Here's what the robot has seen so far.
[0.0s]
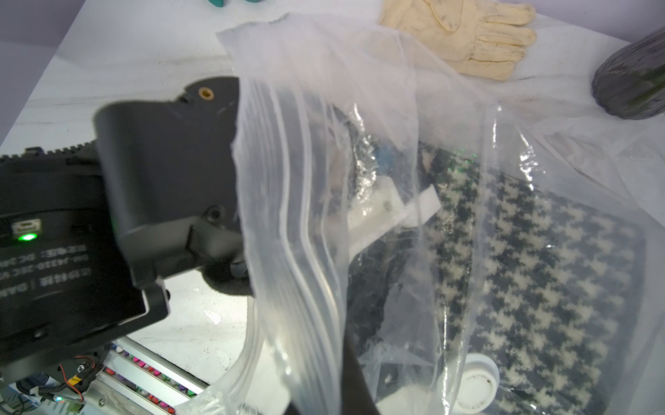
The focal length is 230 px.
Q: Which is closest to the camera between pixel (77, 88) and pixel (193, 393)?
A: pixel (193, 393)
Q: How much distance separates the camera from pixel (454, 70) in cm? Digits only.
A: 36.7
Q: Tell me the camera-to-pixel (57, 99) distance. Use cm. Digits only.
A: 41.0
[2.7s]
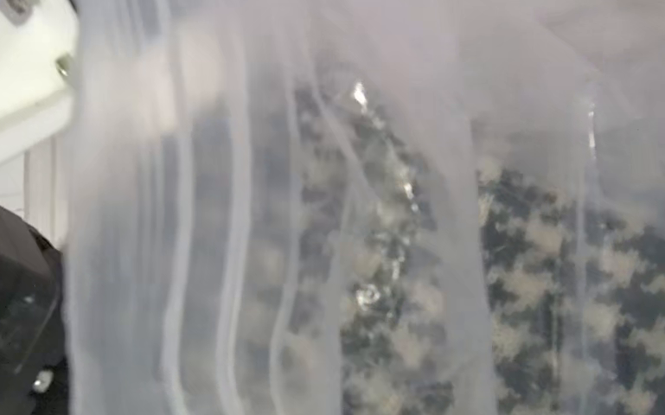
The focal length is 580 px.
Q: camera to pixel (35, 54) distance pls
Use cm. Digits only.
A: 13.4
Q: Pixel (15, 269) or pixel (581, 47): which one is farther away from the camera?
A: pixel (581, 47)
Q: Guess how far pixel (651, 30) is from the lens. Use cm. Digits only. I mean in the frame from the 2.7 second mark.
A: 41.4
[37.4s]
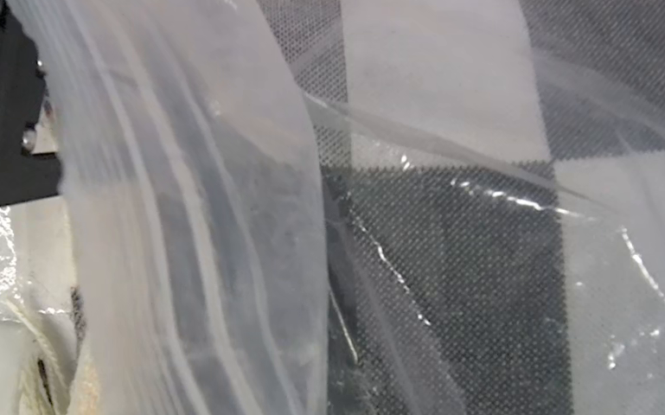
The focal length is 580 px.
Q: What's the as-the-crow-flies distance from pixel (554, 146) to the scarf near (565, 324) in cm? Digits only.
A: 6.1
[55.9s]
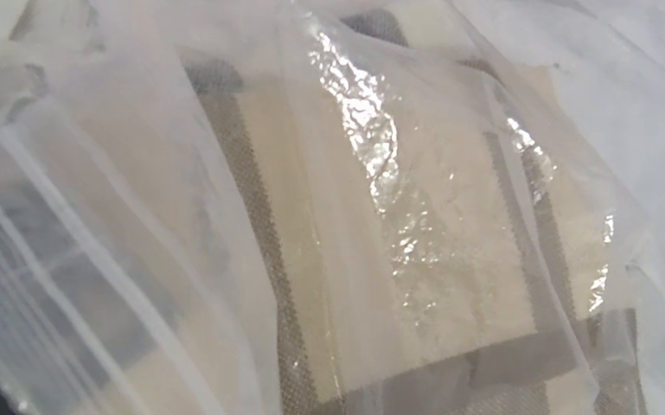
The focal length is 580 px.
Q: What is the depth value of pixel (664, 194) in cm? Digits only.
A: 48.9
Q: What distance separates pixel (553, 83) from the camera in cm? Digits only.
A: 47.3
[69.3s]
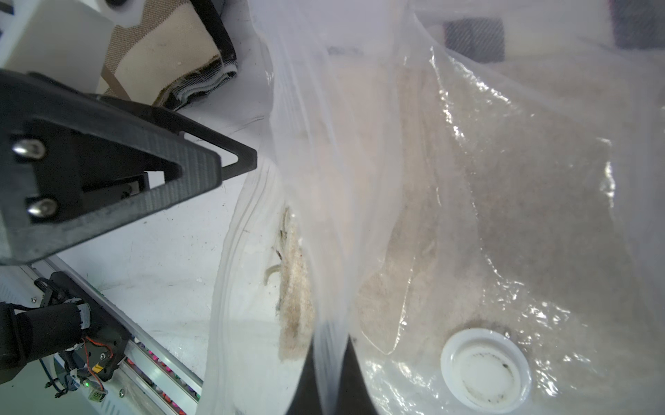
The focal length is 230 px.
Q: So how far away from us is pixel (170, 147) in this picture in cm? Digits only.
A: 10.7
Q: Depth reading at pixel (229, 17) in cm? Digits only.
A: 34.1
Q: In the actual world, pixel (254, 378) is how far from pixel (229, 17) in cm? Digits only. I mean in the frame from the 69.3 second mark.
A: 45.4
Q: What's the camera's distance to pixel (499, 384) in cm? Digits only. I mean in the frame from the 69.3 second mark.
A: 17.2
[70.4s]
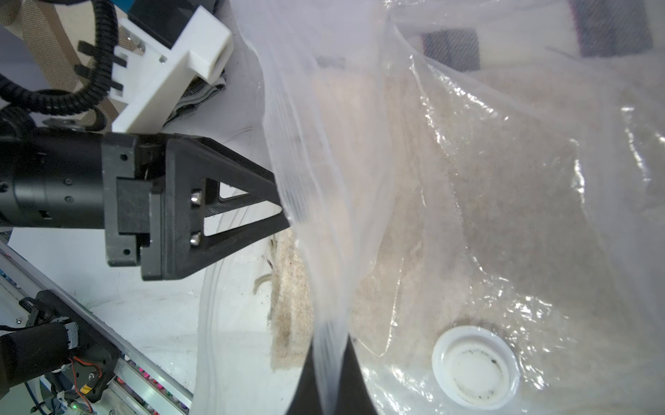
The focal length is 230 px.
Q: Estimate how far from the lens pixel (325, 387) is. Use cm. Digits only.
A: 6.3
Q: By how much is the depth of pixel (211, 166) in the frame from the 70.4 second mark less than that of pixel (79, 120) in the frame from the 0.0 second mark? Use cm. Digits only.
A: 27.1
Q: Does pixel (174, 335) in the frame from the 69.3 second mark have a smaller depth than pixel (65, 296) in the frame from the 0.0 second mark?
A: No.
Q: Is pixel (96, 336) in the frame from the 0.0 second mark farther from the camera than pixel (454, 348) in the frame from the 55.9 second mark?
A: No.
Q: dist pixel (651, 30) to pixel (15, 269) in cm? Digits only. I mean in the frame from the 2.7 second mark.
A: 40.9
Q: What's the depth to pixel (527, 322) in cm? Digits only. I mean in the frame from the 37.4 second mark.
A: 20.1
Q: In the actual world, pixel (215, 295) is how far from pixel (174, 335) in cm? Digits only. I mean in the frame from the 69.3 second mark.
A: 8.4
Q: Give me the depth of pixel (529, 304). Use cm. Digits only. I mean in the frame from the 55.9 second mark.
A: 30.9
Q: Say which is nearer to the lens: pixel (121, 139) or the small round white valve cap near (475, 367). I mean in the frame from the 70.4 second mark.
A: pixel (121, 139)
